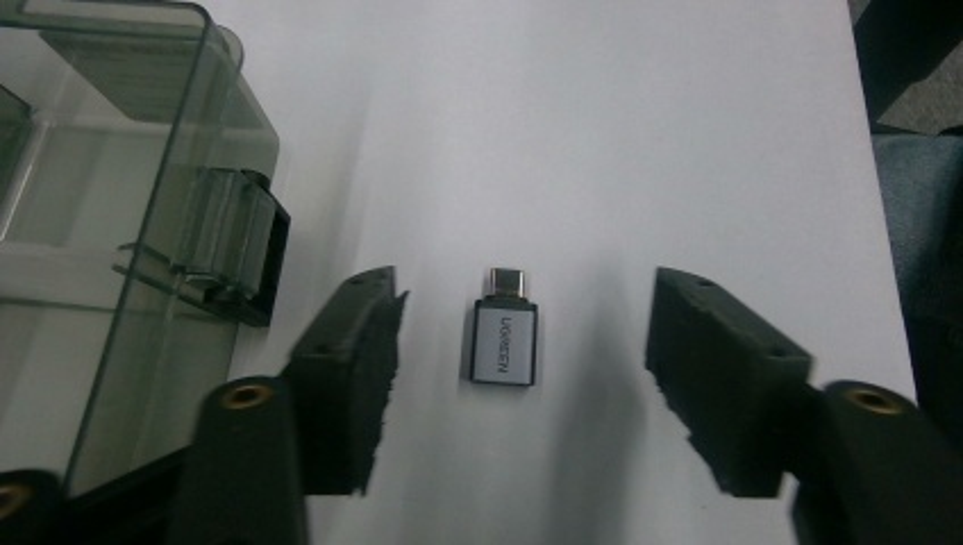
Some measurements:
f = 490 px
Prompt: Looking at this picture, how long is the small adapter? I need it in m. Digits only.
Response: 0.025

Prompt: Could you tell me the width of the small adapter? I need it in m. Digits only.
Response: 0.014

